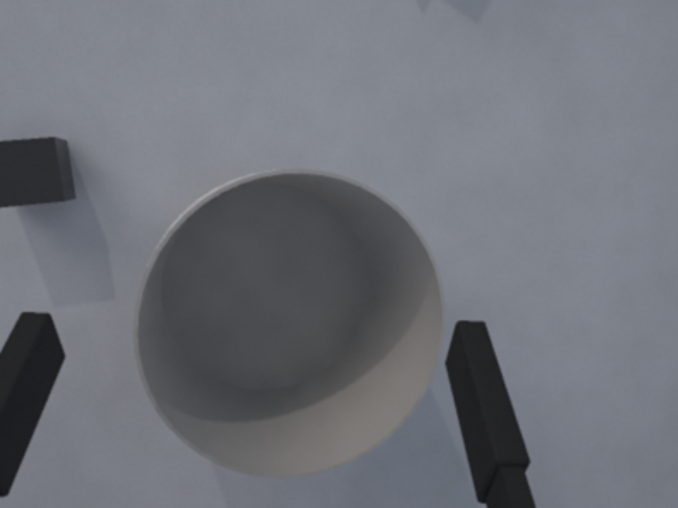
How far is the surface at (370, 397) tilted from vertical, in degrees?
2 deg
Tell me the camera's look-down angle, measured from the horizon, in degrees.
73 deg
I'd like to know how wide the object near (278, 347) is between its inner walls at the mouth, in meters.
0.080 m
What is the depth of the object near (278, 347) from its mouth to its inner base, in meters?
0.054 m
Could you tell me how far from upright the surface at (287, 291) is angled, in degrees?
90 deg
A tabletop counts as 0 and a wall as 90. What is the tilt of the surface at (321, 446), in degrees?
89 deg
